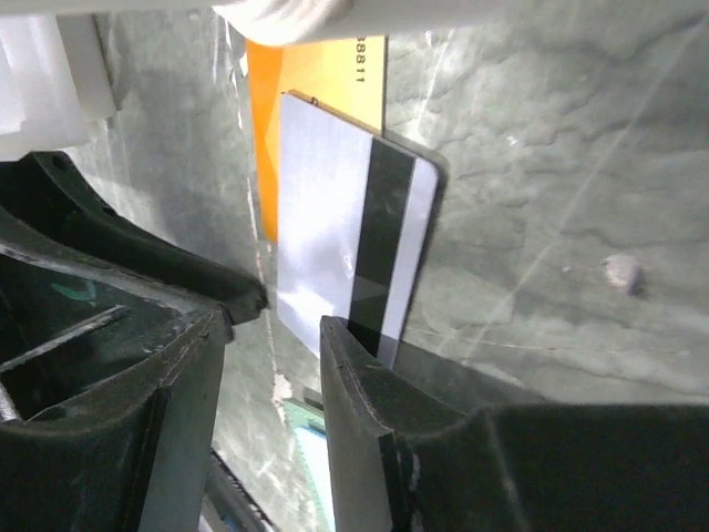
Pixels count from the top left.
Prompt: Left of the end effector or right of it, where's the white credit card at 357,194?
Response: Right, judging by the image.

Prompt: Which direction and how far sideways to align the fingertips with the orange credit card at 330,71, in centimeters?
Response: 1.6 centimeters right, approximately.

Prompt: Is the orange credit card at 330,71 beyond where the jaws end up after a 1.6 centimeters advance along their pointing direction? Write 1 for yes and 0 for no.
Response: 1

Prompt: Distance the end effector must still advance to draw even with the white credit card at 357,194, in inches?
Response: Approximately 0.4 inches.

